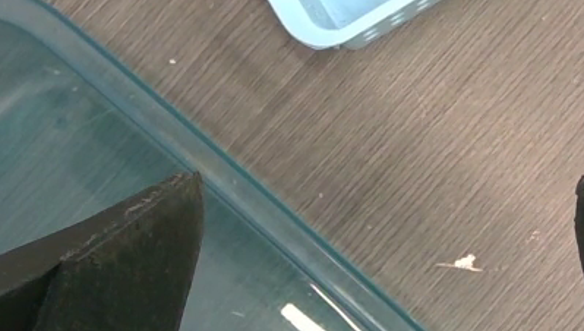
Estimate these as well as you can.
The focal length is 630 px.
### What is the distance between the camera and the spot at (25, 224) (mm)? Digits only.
368

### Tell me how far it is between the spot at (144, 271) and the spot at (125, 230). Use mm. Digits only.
12

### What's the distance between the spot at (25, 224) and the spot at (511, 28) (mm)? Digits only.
279

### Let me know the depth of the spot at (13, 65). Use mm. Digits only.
369

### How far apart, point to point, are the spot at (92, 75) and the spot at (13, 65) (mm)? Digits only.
114

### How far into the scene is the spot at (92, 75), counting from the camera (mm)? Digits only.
278

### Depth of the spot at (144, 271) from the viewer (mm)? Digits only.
122

